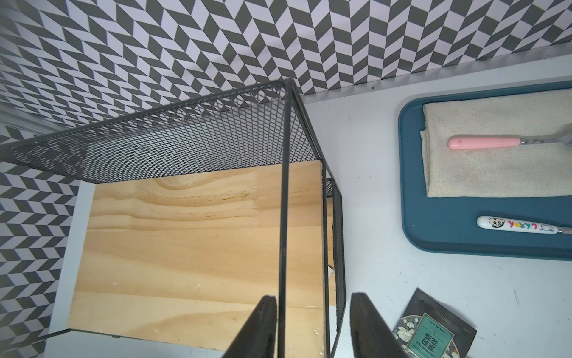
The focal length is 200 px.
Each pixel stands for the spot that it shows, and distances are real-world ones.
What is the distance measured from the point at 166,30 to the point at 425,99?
16.37 inches

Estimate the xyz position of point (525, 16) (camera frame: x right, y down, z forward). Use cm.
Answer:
(32.6, -21.8, 27.9)

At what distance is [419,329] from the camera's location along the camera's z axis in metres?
0.277

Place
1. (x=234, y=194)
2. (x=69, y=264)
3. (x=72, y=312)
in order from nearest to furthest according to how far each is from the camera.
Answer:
1. (x=234, y=194)
2. (x=72, y=312)
3. (x=69, y=264)

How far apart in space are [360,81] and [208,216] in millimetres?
349

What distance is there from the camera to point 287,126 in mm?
104

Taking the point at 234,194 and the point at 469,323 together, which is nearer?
the point at 234,194

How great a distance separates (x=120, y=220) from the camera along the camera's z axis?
236 millimetres

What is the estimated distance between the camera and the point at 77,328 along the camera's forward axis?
224mm

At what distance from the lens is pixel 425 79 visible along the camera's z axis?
14.06 inches

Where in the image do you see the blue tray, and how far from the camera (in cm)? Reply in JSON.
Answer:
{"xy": [464, 235], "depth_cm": 28.7}

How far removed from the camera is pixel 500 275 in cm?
27.0

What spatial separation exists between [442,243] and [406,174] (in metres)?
0.107

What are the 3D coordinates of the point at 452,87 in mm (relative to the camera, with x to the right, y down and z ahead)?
(273, -152, 342)

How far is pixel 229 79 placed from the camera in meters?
0.375

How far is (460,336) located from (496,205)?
17.6 cm

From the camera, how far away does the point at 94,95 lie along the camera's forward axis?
0.411 meters

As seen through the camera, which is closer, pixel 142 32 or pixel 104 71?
pixel 142 32
